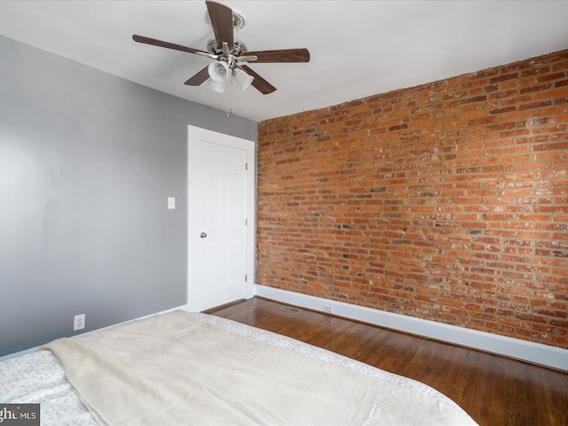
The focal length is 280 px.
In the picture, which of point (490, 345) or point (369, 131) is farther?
point (369, 131)

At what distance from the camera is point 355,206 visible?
3.12 meters

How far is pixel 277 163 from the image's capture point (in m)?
3.84

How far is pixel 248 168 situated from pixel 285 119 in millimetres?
831

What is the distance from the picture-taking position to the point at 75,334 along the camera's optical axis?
7.83 ft

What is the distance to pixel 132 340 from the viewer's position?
4.61 feet

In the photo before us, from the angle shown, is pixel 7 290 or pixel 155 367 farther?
pixel 7 290

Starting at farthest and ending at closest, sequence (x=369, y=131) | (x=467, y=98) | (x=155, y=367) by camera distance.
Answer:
1. (x=369, y=131)
2. (x=467, y=98)
3. (x=155, y=367)

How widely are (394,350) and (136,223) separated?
2651 mm

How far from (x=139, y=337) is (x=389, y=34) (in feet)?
7.96

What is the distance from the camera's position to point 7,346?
6.81ft

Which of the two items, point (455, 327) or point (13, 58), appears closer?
point (13, 58)

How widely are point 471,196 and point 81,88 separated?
136 inches

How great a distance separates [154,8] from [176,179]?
1.65m

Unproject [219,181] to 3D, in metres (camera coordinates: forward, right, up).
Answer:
(3.57, -0.81, 0.40)

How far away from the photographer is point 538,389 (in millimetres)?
1882

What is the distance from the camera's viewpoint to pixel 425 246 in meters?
2.66

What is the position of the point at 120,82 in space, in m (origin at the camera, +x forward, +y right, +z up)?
(2.67, -1.52, 1.21)

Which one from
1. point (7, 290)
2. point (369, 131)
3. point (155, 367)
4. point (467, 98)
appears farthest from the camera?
point (369, 131)

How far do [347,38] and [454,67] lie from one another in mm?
1057

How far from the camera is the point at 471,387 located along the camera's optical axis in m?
1.92

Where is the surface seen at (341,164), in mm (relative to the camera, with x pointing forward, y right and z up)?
(3227, 664, 559)

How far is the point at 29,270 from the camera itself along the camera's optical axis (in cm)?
216
